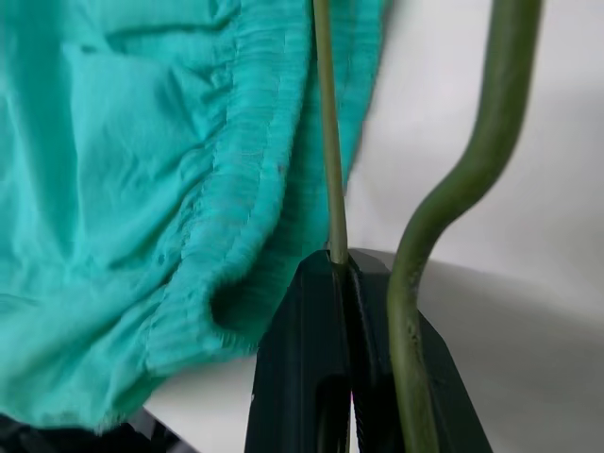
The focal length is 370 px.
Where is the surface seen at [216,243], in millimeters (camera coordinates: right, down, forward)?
(-19, 4, 90)

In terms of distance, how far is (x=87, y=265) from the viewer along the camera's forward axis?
0.122 meters

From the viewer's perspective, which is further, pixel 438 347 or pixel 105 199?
pixel 105 199

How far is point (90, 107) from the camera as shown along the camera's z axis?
0.379 feet

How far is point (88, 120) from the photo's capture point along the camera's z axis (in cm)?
11.5

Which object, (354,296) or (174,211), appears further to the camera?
(174,211)

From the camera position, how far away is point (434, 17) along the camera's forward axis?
0.092 metres

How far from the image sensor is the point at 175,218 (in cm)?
10.8

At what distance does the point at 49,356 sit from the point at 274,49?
10.8 centimetres

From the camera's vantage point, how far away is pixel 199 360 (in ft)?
0.267

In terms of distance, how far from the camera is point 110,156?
0.116 meters

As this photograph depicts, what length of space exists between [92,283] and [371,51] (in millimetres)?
108

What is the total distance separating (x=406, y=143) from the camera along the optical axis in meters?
0.094

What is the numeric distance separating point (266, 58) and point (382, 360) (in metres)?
0.078

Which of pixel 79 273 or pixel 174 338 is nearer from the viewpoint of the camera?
pixel 174 338

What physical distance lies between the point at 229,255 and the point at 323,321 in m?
0.033

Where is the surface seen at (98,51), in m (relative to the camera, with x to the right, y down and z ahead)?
(-0.064, -0.057, 0.119)

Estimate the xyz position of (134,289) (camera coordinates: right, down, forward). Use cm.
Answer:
(-4.7, 1.8, 10.8)

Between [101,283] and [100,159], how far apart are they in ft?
0.128

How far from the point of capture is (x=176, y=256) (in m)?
0.103

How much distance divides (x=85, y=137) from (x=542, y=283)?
13.3cm
